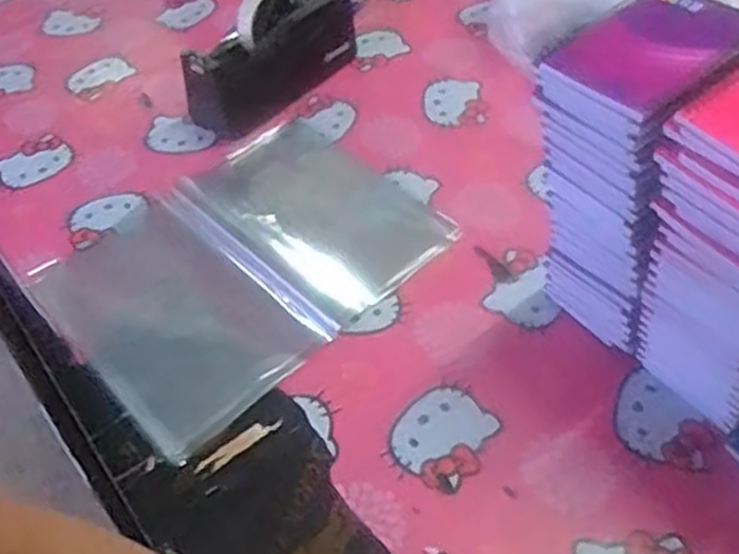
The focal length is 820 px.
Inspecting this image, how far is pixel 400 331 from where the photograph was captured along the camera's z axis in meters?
0.710

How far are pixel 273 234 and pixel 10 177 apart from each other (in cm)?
32.2

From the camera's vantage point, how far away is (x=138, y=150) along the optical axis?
0.929 meters

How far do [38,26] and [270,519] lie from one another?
31.17 inches

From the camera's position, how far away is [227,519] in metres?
0.618

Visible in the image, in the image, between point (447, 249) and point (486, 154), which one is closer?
point (447, 249)

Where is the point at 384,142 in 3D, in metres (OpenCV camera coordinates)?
(0.017, -0.145, 0.878)

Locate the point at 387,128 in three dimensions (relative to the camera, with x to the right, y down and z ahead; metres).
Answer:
(0.021, -0.165, 0.898)

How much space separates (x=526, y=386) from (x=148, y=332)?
13.22 inches

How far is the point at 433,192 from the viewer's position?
0.820m

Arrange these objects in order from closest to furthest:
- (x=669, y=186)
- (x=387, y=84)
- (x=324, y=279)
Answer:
(x=669, y=186)
(x=324, y=279)
(x=387, y=84)

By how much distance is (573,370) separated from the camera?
65.9cm

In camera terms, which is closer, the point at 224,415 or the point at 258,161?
the point at 224,415

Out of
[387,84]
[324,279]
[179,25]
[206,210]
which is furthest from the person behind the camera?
[179,25]

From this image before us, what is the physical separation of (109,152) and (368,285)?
370mm

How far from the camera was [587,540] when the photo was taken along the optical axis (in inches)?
22.67

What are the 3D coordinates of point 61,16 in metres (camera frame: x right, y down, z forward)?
(-0.421, -0.357, 1.111)

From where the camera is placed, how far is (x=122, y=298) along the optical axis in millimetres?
777

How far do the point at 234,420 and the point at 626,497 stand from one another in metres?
0.302

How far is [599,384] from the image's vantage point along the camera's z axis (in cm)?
64.8

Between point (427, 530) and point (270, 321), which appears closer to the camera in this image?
point (427, 530)

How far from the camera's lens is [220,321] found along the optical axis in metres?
0.742

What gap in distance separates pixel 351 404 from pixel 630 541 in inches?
9.07
